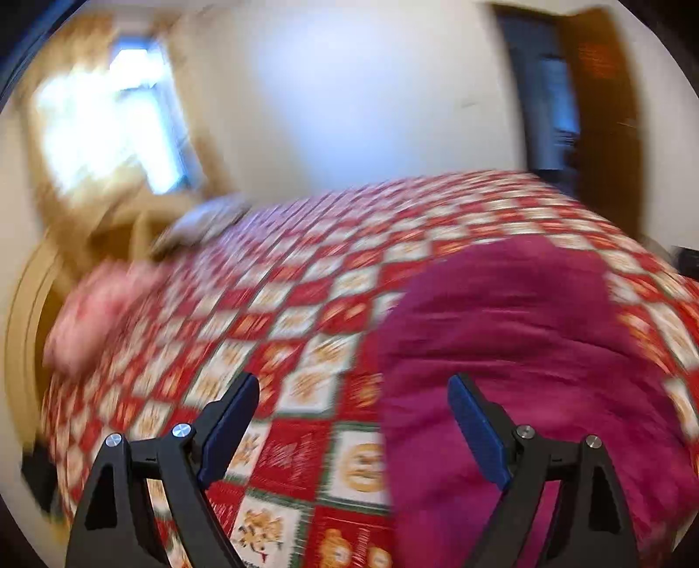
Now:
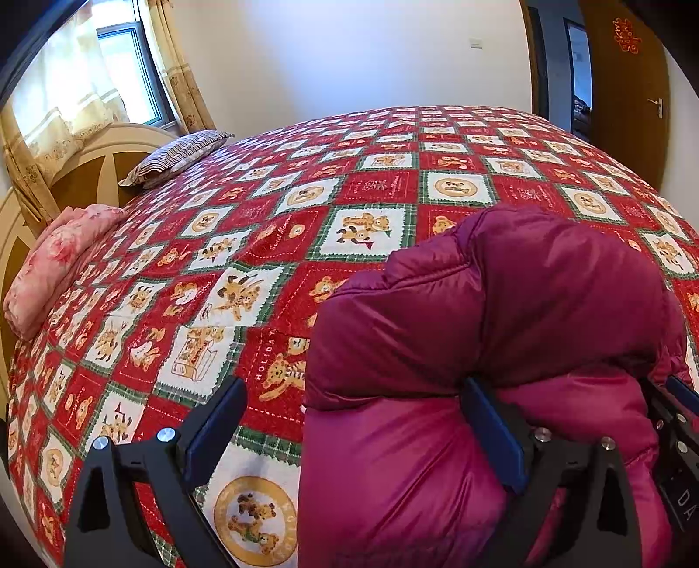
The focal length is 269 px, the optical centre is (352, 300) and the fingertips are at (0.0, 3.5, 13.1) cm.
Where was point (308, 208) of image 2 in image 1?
[359, 293]
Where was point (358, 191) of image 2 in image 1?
[392, 279]
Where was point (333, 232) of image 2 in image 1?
[382, 312]
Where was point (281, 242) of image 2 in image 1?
[346, 320]
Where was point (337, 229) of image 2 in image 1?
[385, 309]
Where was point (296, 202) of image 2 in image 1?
[347, 287]
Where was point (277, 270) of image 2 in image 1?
[349, 340]
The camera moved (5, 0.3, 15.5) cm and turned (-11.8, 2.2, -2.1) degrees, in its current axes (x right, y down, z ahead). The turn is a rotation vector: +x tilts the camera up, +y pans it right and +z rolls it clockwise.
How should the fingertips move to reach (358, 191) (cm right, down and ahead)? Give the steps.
Match in image 1: (392, 279)
Lens distortion: too large to triangulate
Depth ≈ 31.2 cm
Right of the camera ≈ 0.8 cm
Down from the camera ≈ -13.5 cm
Offset = (right, down, depth) - fingertips = (0.8, -13.5, 31.2) - (0.0, 3.5, 13.1) = (0.8, -17.0, 18.1) cm
If I closed now, would that point be between the fingertips? no
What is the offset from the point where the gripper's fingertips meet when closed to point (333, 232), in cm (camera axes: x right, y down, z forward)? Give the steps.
Match in image 1: (382, 312)
Lens distortion: small
Without the rotation = (382, 312) rotated by (11.8, -2.2, 2.1) degrees = (372, 257)
Disparity in x = 372 - 333 = 39 px
Pixels from centre = 372 - 352 = 20 px
Depth = (focal length · move right - pixels from centre · move ahead) / disparity = (269 · 5 - 20 · 15.5) / 39 = (1345 - 310) / 39 = 1035 / 39 = 26.5 cm
Right of the camera = (x - centre x) · depth / focal length = (333 - 352) · 26.5 / 269 = -1.9 cm
Down from the camera = (y - centre y) · depth / focal length = (232 - 300) · 26.5 / 269 = -6.7 cm
Offset = (right, down, depth) - fingertips = (-1.9, -6.7, 26.5) - (0.0, 3.5, 13.1) = (-1.9, -10.2, 13.4) cm
If I closed now, would that point be between the fingertips? no
